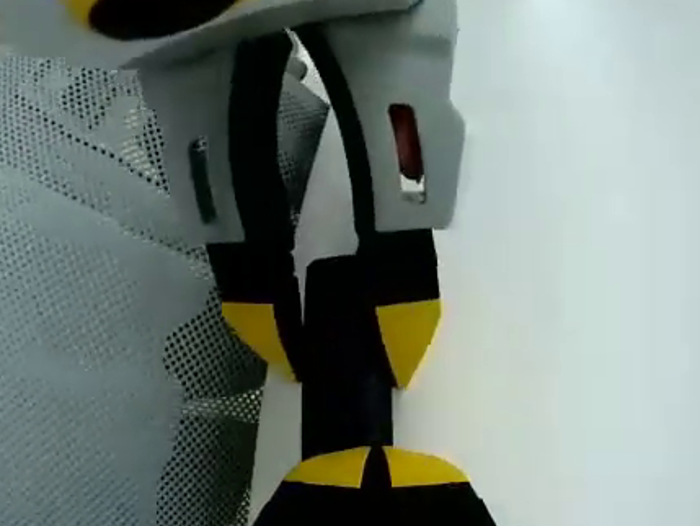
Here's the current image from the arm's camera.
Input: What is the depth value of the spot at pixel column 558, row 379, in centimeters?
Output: Roughly 11.4 cm
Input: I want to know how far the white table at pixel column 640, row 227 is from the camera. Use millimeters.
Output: Roughly 122 mm
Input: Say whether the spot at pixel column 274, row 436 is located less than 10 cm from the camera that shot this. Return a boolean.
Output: False
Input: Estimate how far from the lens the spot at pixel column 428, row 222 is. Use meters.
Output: Roughly 0.087 m
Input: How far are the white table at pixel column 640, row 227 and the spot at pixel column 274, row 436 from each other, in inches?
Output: Roughly 8.0 in
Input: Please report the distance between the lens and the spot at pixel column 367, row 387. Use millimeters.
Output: Roughly 126 mm
